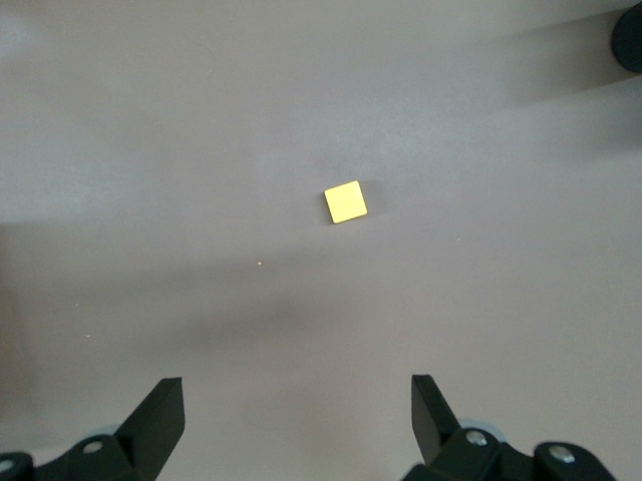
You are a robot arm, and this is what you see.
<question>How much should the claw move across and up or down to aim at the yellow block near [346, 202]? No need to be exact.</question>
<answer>right by 5 centimeters, then up by 7 centimeters</answer>
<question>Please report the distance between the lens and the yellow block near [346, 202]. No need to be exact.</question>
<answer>56 centimeters</answer>
